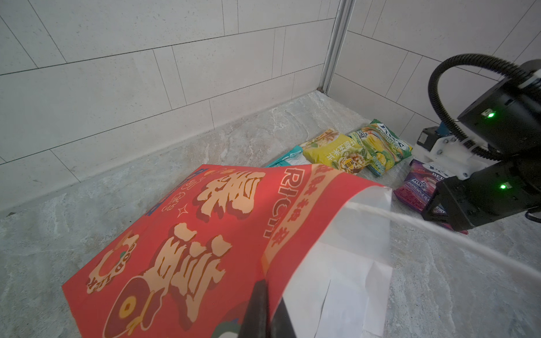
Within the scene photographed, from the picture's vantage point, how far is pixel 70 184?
0.40m

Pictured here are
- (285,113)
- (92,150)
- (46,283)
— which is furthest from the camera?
(285,113)

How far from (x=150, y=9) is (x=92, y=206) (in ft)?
1.16

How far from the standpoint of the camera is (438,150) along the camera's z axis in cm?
31.8

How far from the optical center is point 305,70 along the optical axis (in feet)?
2.17

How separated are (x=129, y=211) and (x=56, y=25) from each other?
0.957 ft

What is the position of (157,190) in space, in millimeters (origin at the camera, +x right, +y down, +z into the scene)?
(-229, 41, 385)

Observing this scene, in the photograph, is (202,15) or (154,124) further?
(154,124)

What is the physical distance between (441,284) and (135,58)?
0.67 metres

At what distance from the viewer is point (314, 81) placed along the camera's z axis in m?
0.72

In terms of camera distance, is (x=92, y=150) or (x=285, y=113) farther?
(x=285, y=113)

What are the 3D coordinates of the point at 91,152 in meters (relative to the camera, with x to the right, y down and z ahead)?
(-0.378, -0.032, 0.399)

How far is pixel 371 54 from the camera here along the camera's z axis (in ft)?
2.12

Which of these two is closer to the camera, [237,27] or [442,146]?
[442,146]

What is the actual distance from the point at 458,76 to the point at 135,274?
753 mm

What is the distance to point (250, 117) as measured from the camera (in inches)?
22.36

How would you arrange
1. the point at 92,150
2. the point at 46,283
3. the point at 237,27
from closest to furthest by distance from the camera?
the point at 46,283
the point at 92,150
the point at 237,27

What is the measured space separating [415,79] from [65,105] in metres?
0.84

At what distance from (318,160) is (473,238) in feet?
1.09

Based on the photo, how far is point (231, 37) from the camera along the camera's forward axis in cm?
45.6

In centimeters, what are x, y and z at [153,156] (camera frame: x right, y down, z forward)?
(-27.1, -2.5, 44.3)

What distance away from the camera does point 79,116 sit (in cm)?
36.1

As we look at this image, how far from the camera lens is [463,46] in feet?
1.59
